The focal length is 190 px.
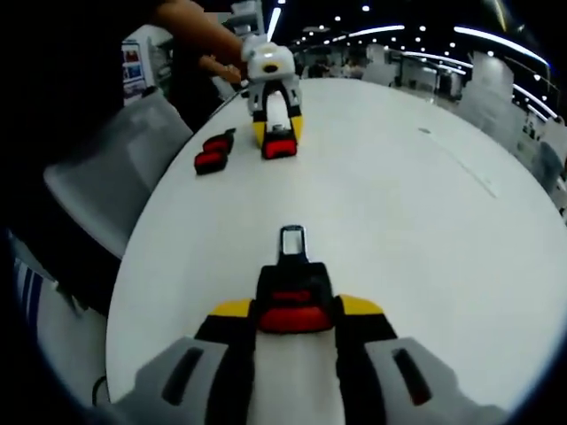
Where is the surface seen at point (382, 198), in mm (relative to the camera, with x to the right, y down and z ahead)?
(106, -21, 196)

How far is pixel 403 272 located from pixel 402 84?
6457 millimetres

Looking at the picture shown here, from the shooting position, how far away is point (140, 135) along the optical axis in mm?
277

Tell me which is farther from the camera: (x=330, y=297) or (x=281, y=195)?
(x=281, y=195)

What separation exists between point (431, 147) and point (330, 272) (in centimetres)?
35.4

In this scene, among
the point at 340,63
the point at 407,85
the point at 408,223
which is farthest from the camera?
the point at 340,63

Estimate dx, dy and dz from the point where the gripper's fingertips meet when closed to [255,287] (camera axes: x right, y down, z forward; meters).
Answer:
(-0.031, -0.006, 0.015)

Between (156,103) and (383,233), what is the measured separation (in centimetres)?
58.2

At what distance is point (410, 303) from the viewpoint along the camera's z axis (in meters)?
0.113

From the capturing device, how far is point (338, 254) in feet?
0.505

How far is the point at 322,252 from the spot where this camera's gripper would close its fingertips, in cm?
5.0

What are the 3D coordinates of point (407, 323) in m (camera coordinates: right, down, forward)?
(0.087, 0.079, 0.103)

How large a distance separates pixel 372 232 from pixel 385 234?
0.014 metres

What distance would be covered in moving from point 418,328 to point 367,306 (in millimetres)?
67

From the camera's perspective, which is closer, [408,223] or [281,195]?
[408,223]

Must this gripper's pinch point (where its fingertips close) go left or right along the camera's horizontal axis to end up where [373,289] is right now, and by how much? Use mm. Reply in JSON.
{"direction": "right", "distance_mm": 61}

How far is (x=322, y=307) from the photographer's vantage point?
0.326ft

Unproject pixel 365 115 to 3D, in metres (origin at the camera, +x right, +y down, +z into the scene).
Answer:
(0.205, -0.275, 0.425)

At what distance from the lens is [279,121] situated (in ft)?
1.362

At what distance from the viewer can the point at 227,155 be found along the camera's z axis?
28.0 centimetres

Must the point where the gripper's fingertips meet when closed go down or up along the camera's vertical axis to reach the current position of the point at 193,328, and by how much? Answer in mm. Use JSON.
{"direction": "down", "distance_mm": 28}

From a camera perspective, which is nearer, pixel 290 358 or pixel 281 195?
pixel 290 358

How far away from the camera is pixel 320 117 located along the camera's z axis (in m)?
0.418

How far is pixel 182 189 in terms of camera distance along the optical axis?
0.252m

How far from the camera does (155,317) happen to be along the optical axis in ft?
0.392

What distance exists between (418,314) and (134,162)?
46.0cm

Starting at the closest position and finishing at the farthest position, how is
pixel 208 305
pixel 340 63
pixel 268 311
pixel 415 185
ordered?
pixel 268 311, pixel 208 305, pixel 415 185, pixel 340 63
